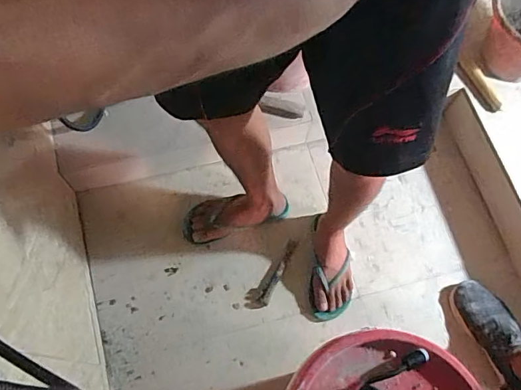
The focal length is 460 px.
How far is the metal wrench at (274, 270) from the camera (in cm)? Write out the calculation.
Edges: (293, 239), (251, 309)
True size parallel to the image plane ≈ 19.2 cm
Size in the image = √((293 − 251)² + (309 − 239)²) = 82 px
Depth = focal length × true size ÷ size in the image = 460 × 19.2 ÷ 82 = 107.7 cm
